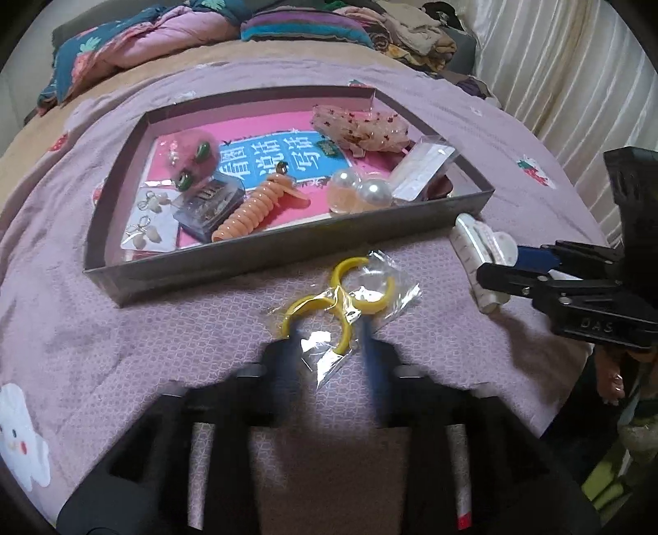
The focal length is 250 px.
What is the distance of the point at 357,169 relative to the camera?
0.713 feet

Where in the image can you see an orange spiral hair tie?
(251,214)

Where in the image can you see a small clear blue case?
[207,208]

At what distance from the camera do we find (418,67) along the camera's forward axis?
127.4 centimetres

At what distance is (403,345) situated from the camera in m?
0.133

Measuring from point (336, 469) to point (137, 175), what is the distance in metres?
0.272

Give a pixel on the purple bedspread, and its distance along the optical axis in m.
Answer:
(164,329), 0.116 m

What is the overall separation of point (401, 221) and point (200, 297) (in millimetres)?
131

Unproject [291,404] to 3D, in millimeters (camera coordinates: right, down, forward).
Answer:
(-18, 69, 109)

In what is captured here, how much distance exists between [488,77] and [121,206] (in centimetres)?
208.7

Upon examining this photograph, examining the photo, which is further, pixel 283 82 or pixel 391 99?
pixel 283 82

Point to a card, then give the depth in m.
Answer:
(145,221), 0.140 m

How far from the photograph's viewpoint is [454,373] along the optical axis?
4.99 inches

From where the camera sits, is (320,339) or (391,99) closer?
(320,339)

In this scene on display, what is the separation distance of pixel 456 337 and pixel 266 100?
12.22 inches

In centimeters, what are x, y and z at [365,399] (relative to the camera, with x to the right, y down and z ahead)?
(1.9, 7.0, 11.5)

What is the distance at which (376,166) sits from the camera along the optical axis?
8.86 inches

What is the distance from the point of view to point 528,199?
0.257 meters

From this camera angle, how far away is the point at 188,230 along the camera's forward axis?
0.492ft

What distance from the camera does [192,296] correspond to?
0.426ft

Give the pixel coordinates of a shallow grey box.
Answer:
(255,263)

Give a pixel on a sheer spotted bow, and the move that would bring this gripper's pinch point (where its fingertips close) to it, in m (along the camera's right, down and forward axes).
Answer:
(362, 127), offset (0.031, -0.158, 0.077)

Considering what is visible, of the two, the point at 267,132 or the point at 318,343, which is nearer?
the point at 318,343
